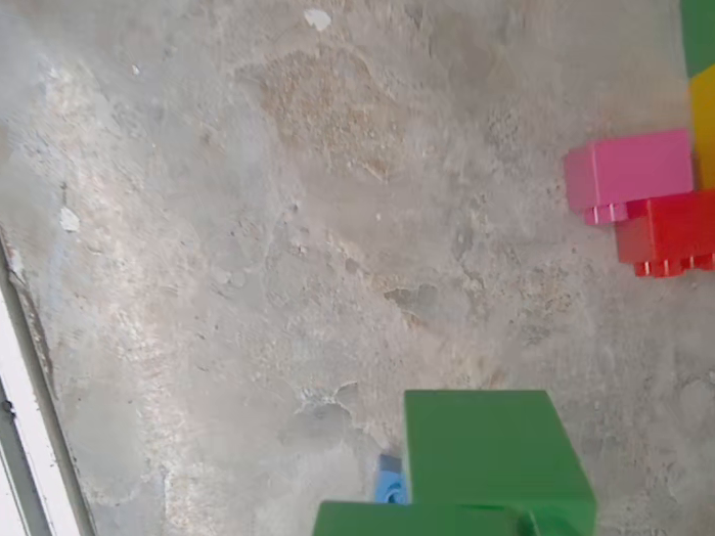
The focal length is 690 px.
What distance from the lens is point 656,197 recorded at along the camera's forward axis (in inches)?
8.56

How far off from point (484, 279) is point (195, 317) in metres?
0.106

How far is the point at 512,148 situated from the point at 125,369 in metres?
0.160

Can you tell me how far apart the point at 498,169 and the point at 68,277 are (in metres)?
0.160

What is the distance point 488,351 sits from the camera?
0.822 feet

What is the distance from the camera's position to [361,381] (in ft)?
0.826

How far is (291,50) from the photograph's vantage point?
253mm

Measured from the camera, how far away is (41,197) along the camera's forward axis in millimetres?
256

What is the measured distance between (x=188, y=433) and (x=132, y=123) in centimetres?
10.6

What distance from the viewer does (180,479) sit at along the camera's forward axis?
0.834ft

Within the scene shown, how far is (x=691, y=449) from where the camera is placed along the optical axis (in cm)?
24.8

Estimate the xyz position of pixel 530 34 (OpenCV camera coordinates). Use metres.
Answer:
(0.064, -0.078, 0.250)

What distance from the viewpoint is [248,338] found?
253mm

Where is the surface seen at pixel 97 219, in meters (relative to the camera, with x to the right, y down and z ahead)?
(-0.093, -0.015, 0.255)

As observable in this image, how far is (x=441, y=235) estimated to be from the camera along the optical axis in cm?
25.1

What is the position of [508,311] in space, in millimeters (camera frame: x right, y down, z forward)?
(57, 16, 250)

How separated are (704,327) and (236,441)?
6.99 inches

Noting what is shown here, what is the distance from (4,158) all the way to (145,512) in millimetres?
130
